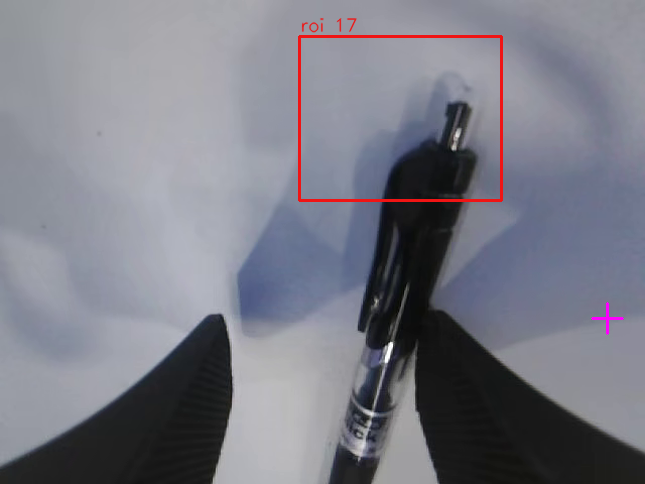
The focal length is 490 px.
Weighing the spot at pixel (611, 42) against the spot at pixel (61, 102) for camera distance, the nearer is the spot at pixel (611, 42).
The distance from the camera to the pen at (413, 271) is 107 mm.
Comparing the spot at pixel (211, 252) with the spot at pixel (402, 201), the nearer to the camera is the spot at pixel (402, 201).
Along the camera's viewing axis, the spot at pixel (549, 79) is 95 mm out.
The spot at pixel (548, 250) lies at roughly 109 mm from the camera.
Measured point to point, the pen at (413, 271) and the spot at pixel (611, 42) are 57 mm apart.
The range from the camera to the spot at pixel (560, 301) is 114 mm.
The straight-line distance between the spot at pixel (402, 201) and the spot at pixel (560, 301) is 46 mm.
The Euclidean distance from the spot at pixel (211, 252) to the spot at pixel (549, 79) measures 84 mm.
